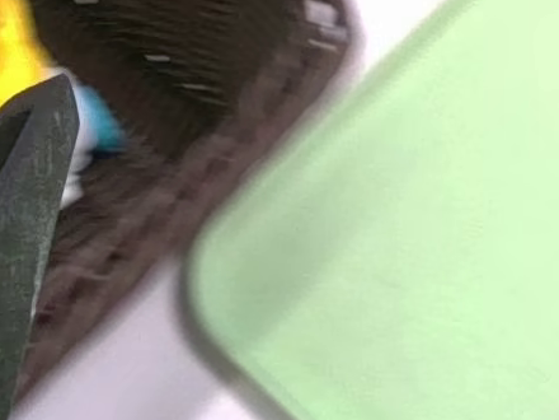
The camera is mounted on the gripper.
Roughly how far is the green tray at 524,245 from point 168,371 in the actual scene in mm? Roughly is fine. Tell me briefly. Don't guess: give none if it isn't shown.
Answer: approx 133 millimeters
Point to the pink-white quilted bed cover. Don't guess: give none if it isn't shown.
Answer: none
